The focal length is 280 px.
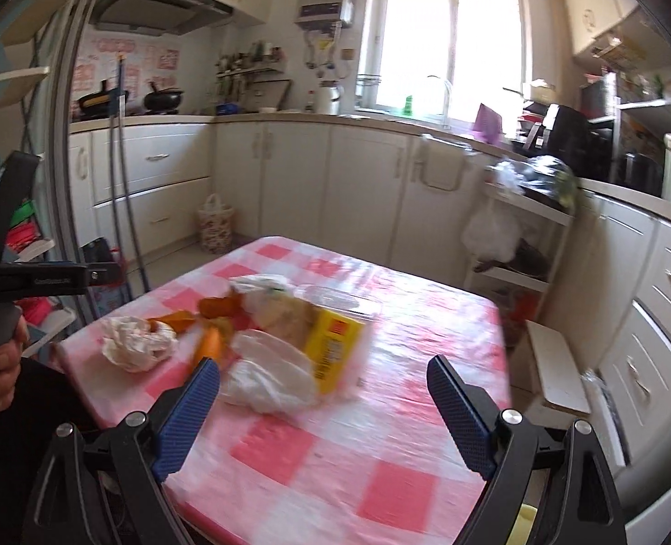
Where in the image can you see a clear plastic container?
(337, 301)

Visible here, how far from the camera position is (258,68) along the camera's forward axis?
1.52m

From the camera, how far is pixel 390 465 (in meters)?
0.19

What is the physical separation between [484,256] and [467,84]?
121.8cm

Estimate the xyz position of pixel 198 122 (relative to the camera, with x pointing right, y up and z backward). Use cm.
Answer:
(-73.9, 83.5, -126.2)

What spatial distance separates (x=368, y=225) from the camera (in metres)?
1.30

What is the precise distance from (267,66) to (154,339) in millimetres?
1989

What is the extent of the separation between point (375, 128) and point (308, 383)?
45.83 inches

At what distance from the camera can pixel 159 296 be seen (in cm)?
35.2

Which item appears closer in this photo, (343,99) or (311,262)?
(311,262)

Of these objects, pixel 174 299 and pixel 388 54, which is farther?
pixel 388 54

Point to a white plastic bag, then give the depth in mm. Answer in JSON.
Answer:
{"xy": [273, 372], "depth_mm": 246}

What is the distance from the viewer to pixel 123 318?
0.799 feet

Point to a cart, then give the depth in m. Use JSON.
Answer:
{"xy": [525, 235], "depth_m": 0.954}

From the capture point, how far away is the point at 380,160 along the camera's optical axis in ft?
3.84

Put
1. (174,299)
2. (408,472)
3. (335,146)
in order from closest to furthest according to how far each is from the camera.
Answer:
(408,472)
(174,299)
(335,146)

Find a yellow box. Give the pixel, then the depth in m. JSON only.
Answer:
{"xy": [335, 349], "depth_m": 0.267}

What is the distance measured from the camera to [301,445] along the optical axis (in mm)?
200

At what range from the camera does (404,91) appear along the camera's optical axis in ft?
4.91

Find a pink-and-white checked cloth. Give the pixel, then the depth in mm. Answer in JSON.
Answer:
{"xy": [369, 436], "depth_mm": 215}

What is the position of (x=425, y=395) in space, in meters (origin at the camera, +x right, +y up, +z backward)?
(0.096, -0.128, -0.266)

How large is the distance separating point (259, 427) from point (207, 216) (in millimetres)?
1387

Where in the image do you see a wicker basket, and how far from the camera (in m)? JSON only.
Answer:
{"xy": [215, 228], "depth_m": 1.413}
